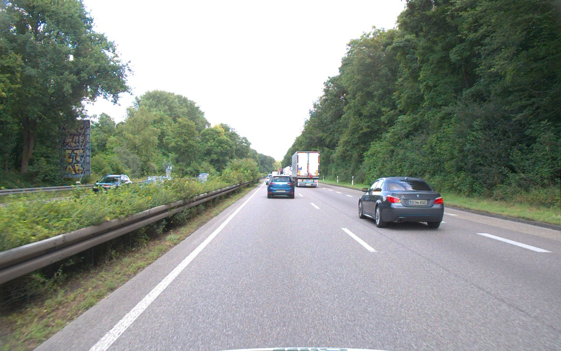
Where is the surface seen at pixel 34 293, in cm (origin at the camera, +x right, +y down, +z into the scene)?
(-303, 139, 569)

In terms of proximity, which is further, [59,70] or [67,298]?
[59,70]

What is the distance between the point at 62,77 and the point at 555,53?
31.6 m

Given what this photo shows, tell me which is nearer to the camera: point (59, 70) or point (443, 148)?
point (443, 148)

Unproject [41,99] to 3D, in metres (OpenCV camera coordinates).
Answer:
(-18.29, -5.23, 35.42)

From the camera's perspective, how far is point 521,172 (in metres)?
22.2

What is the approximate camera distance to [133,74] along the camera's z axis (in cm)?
3919

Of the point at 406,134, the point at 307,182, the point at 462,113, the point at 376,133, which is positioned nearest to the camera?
the point at 462,113

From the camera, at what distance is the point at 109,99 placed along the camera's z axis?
43.0 m

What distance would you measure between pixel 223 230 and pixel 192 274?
5.64 meters

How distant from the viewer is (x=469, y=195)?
2708cm

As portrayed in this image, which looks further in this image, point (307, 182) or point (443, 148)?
point (307, 182)

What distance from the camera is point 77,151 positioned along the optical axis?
45.3 m

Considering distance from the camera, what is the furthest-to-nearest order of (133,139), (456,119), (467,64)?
(133,139)
(467,64)
(456,119)

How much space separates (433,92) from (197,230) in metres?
27.0

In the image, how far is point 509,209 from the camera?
1824cm

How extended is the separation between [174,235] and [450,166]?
909 inches

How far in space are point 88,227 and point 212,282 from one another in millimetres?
1850

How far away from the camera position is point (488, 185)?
25.2m

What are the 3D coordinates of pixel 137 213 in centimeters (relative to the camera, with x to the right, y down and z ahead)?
(-264, 69, 843)

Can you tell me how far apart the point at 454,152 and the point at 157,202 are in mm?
22075

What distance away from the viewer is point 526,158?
23.6m

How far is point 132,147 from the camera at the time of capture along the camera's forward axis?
77.0 metres
